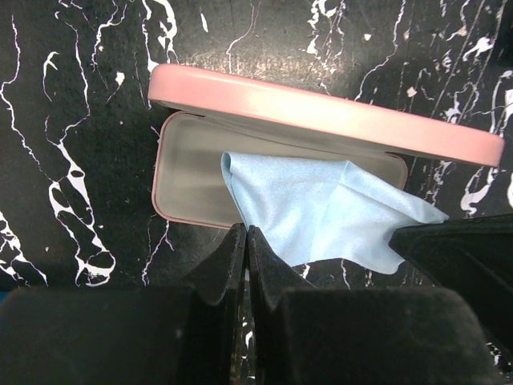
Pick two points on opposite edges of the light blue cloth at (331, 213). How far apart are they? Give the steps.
Real size ≈ 5.7 cm
Edge pixels: (328, 259), (336, 162)
Size in pixels = sqrt((336 - 328)^2 + (259 - 162)^2) = 97 px
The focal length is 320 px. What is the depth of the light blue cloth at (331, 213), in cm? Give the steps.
Distance = focal length * real size / size in pixels = 320 * 5.7 / 97 = 18.8 cm
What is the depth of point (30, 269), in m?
0.21
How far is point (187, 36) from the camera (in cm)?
18.4
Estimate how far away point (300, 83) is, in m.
0.20
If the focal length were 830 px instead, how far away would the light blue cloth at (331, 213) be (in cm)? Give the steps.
Distance = focal length * real size / size in pixels = 830 * 5.7 / 97 = 48.8 cm
